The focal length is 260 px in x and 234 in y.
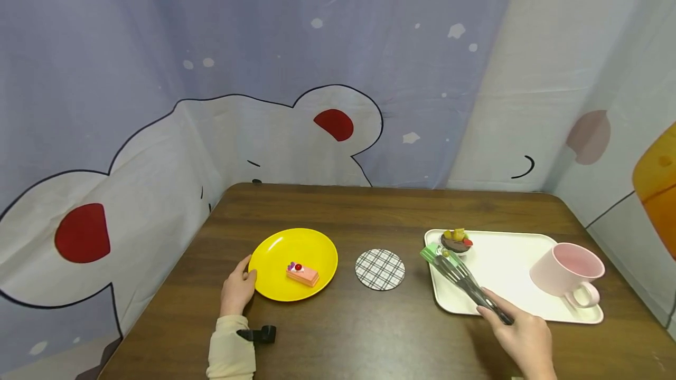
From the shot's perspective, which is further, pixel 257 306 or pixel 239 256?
pixel 239 256

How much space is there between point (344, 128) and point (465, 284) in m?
0.47

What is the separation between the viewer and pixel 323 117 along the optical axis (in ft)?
2.17

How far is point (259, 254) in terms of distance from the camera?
0.59 meters

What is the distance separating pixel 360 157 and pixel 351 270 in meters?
0.35

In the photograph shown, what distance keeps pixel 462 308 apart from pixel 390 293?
0.14 metres

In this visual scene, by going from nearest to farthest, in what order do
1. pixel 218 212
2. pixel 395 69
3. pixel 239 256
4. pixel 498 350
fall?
pixel 498 350, pixel 395 69, pixel 239 256, pixel 218 212

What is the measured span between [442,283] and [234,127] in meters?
0.67

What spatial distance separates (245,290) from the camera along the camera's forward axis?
1.611 feet

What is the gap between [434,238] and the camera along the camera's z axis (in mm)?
619

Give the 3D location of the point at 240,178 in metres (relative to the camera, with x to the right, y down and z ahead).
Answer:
(-0.326, -0.046, 0.836)

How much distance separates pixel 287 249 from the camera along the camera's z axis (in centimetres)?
58.3

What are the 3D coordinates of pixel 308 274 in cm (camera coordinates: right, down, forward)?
(-6.9, 19.3, 53.9)

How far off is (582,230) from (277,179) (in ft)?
2.82

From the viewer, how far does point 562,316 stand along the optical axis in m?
0.50

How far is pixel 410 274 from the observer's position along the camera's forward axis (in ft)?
1.91

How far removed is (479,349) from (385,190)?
48.5 cm

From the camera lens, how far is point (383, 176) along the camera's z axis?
801mm

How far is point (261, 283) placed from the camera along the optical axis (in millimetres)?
550

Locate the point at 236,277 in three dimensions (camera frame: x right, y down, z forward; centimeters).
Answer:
(-20.8, 18.8, 51.1)

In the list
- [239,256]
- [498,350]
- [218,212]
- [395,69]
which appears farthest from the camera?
[218,212]

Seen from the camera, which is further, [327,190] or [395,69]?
[327,190]

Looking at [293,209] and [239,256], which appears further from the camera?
[293,209]
